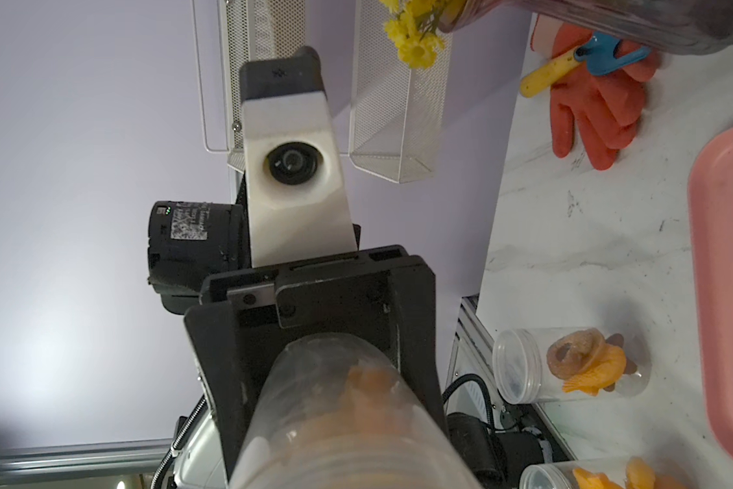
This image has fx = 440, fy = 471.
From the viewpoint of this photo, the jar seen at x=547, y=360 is 39 centimeters away.
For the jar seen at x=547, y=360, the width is 7 centimeters.
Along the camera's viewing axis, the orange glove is 43 centimeters out.
